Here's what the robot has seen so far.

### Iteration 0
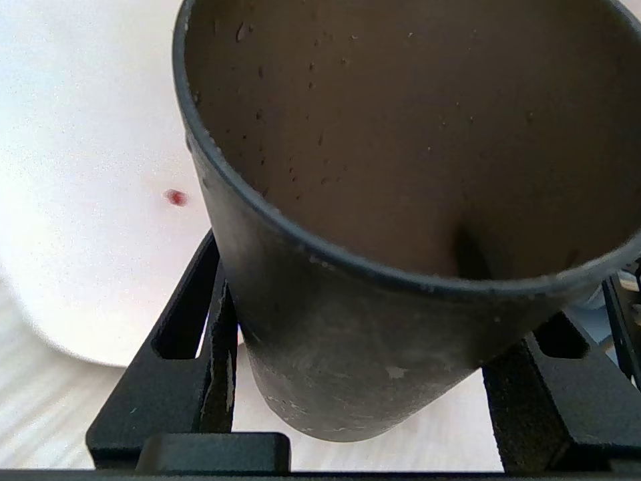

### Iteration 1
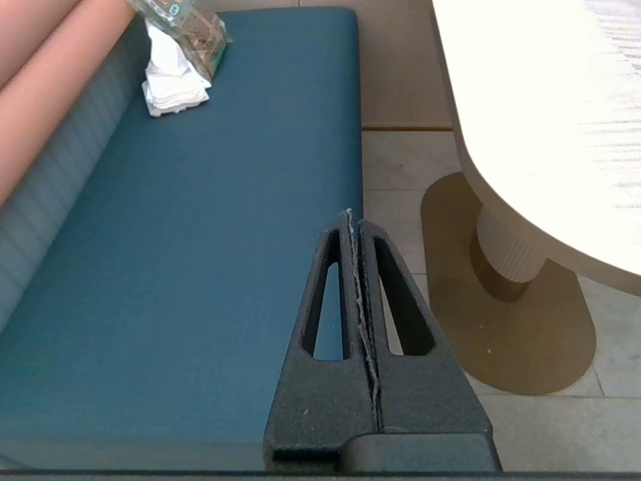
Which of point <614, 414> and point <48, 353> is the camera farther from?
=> Point <614, 414>
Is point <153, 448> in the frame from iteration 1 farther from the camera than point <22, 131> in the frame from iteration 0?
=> Yes
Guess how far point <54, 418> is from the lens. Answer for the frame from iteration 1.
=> 52.5 centimetres
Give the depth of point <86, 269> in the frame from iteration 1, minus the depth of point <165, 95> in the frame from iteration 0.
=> 49.5 centimetres
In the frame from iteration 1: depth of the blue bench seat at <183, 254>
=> 67.4 centimetres
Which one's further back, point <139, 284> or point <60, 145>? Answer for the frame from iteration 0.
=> Point <139, 284>
